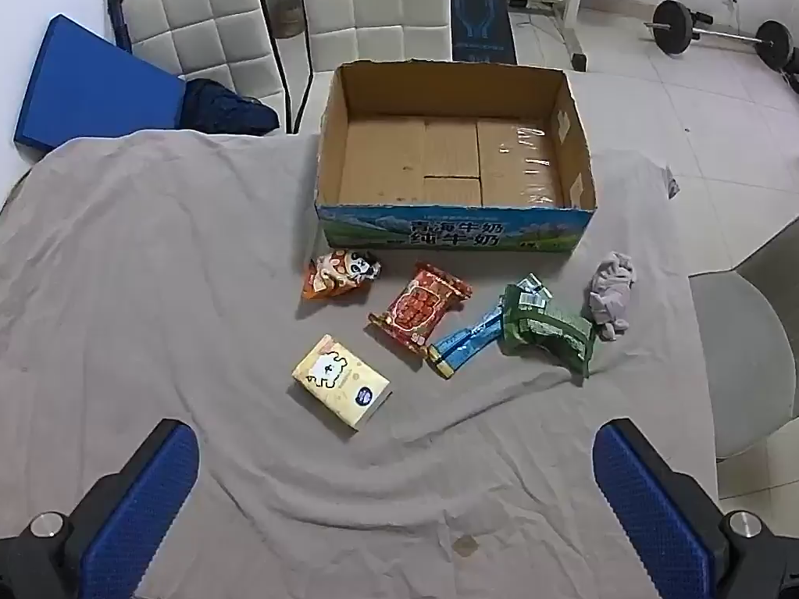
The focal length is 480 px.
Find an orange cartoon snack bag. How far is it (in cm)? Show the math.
Position in the image: (335, 276)
Edges: (304, 285), (373, 260)
Size in the image = √((373 - 304)² + (285 - 260)²) = 73 px
Real size ≈ 8.9 cm
Depth = focal length × real size / size in the image = 480 × 8.9 / 73 = 58.5 cm
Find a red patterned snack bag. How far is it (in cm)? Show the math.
Position in the image: (419, 310)
Edges: (393, 339), (445, 272)
Size in the image = √((445 - 393)² + (339 - 272)²) = 85 px
Real size ≈ 10.3 cm
Depth = focal length × real size / size in the image = 480 × 10.3 / 85 = 58.2 cm
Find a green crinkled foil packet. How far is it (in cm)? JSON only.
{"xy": [548, 326], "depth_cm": 51.8}
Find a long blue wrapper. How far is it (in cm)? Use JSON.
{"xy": [467, 344], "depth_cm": 53.9}
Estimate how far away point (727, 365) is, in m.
0.788
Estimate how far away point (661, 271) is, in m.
0.582
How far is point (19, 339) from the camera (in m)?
0.554
